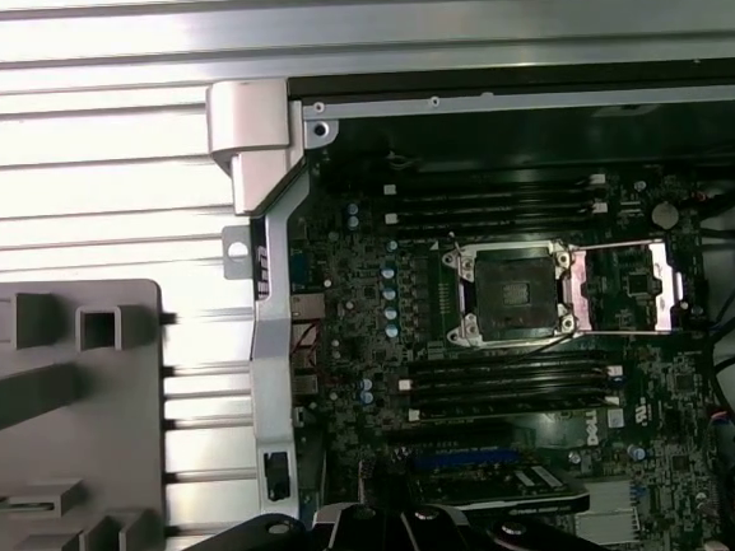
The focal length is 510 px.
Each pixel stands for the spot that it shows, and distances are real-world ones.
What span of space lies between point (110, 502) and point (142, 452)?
43 mm

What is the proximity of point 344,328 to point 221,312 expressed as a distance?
96 millimetres

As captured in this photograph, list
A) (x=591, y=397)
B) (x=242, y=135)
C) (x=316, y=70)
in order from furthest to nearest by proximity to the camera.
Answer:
(x=316, y=70), (x=591, y=397), (x=242, y=135)

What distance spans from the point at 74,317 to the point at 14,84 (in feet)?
0.61

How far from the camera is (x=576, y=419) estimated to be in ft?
1.20

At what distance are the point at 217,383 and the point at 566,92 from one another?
298 millimetres

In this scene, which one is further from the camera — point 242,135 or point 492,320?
point 492,320

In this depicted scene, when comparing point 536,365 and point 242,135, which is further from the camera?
point 536,365

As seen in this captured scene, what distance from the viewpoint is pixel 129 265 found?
0.38m

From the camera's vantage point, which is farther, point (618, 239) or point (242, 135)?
point (618, 239)

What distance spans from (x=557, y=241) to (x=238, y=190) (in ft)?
0.80

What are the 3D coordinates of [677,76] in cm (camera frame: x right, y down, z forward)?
(13.5, -8.7, 22.3)

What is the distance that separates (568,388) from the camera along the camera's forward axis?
361mm

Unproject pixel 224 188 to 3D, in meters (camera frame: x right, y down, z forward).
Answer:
(-0.108, -0.065, 0.380)

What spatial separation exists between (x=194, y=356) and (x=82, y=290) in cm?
9.6

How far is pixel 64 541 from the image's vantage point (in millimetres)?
342

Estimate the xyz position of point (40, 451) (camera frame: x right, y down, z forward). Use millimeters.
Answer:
(-241, 130, 360)

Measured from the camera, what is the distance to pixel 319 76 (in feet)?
0.70

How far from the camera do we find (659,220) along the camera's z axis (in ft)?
1.22

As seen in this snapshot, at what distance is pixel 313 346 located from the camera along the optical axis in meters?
0.34

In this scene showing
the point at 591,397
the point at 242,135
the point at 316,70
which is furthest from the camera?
the point at 316,70

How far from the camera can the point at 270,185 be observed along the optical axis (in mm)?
215

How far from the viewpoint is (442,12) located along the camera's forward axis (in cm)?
39.1
